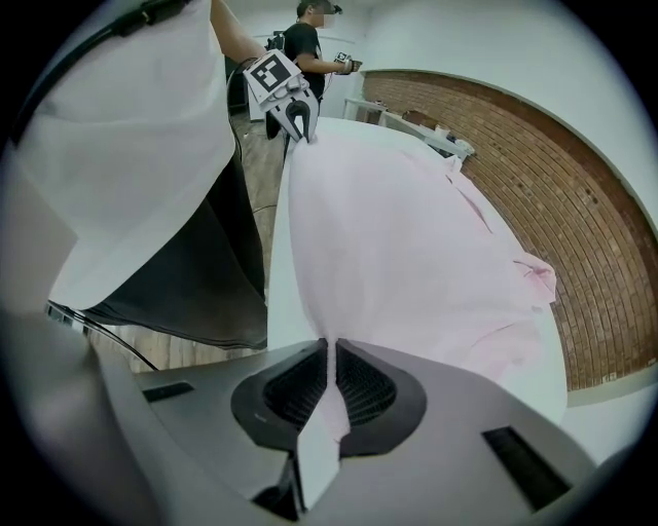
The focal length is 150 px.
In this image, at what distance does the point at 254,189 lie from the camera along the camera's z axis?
1424 millimetres

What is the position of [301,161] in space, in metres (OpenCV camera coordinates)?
(-0.050, -0.168, 0.221)

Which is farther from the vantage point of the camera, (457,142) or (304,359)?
(457,142)

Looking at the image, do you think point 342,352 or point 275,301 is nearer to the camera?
point 342,352

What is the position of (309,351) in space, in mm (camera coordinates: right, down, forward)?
(-14, 54, 89)

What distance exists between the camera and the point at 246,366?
0.064m

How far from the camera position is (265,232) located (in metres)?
1.161

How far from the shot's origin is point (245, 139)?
2.159 m

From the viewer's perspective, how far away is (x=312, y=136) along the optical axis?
283 mm

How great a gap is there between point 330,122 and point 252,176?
1472 millimetres

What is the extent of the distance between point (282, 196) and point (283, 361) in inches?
7.42

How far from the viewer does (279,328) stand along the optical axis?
0.118 m

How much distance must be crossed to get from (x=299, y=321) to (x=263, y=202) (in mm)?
1502

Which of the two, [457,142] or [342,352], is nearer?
[342,352]

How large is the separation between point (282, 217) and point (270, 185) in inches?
64.57

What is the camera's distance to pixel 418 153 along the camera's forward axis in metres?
0.415

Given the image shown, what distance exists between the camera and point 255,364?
2.62 inches

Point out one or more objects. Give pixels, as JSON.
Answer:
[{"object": "brick wall", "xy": [555, 174]}]
